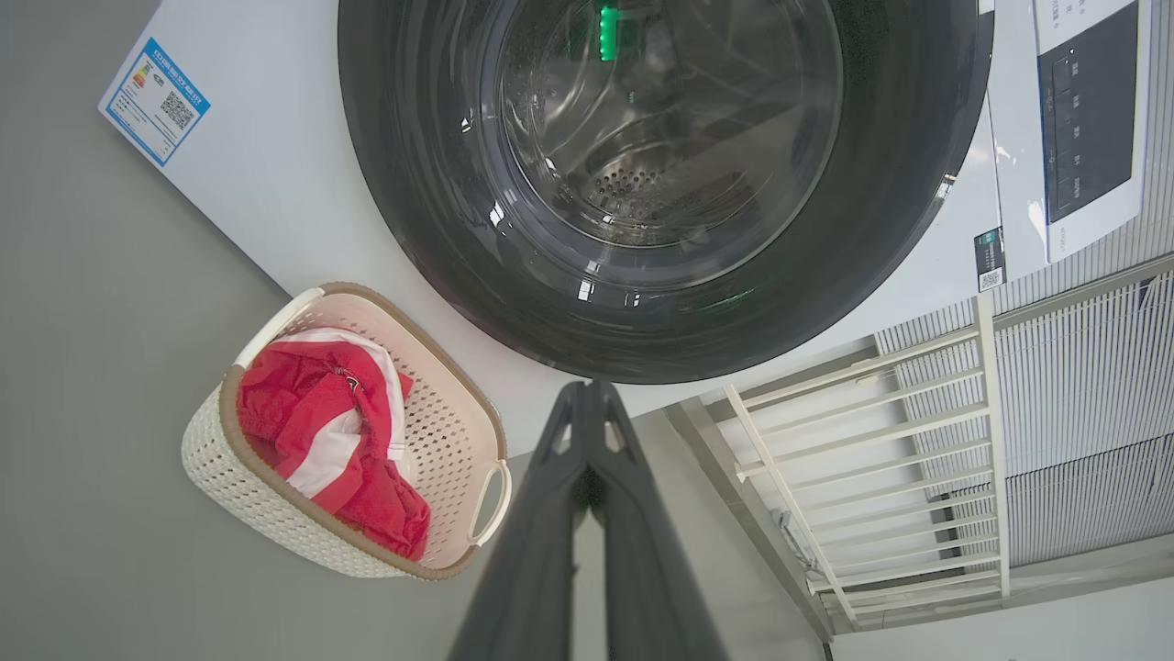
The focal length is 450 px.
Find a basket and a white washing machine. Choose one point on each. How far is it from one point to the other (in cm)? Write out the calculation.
Basket: at (454, 457), depth ≈ 60.9 cm
White washing machine: at (654, 191), depth ≈ 45.3 cm
Offset in the image plane ≈ 39.5 cm
Depth offset = 60.9 − 45.3 = 15.6 cm
Total distance = √(offset in the image plane² + depth offset²) = √(39.5² + 15.6²) = 42.5 cm
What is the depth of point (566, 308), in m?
0.473
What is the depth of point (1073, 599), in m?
1.993
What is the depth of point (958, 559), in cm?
217.3
